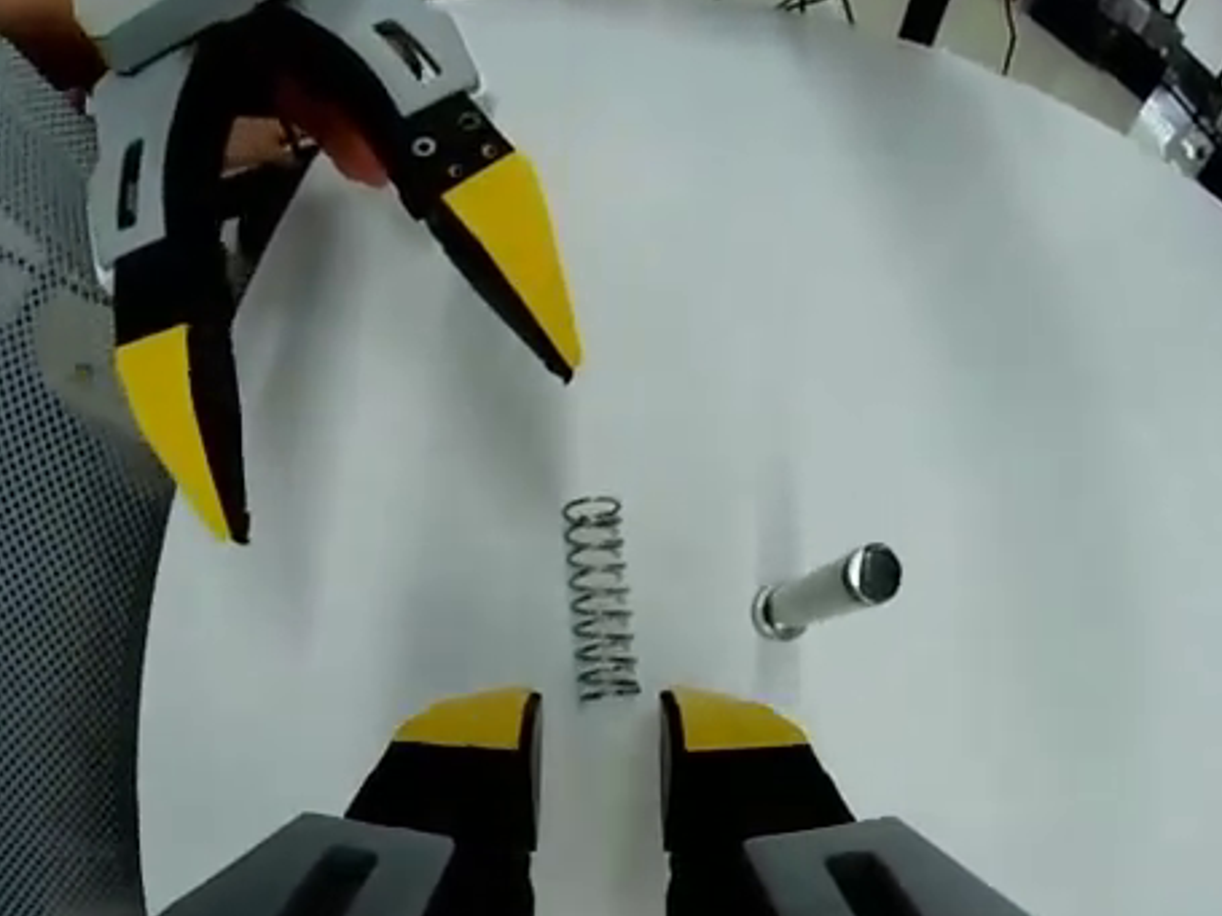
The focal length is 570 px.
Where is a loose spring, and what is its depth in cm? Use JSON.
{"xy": [600, 594], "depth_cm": 14.6}
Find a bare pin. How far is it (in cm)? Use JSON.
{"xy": [828, 594], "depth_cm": 9.8}
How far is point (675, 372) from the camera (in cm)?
17.5
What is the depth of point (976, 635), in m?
0.136
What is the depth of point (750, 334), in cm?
18.0
